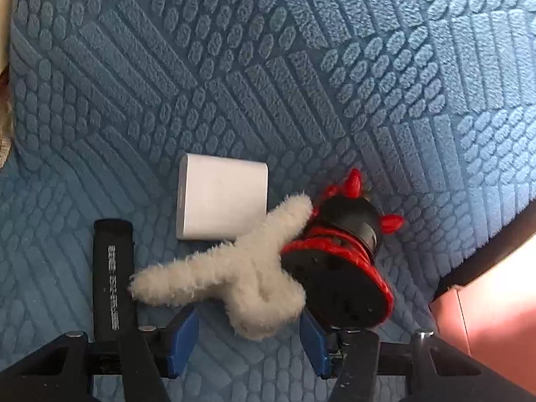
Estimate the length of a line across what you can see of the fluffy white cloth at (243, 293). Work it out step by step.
Physical size ~ 5.4 cm
Edge pixels: (220, 245), (265, 336)
Size in the image = sqrt((265 - 220)**2 + (336 - 245)**2) = 102 px
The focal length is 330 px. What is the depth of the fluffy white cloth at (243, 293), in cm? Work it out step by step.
Depth = focal length * physical size / size in the image = 330 * 5.4 / 102 = 17.5 cm
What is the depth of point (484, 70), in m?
0.129
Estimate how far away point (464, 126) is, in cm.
15.8
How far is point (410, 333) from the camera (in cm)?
22.1
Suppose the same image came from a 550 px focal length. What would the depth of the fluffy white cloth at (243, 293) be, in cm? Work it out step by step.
Depth = focal length * physical size / size in the image = 550 * 5.4 / 102 = 29.1 cm
